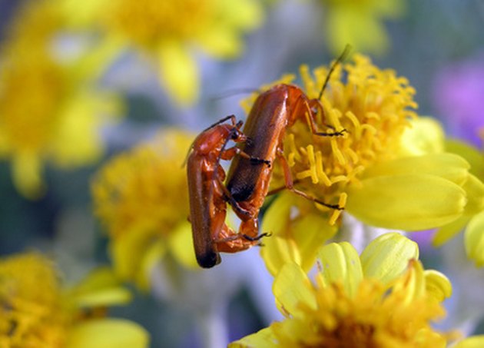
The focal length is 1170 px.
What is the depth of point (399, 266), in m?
0.06
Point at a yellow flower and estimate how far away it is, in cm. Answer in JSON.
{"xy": [363, 165], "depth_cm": 6.5}
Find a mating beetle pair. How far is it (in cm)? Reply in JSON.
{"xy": [243, 170], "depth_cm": 6.2}
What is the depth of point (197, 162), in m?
0.06
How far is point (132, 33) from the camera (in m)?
0.10
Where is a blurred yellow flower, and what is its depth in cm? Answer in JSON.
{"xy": [146, 205], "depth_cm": 7.7}
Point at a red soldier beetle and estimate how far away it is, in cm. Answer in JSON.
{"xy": [271, 146], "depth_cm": 6.2}
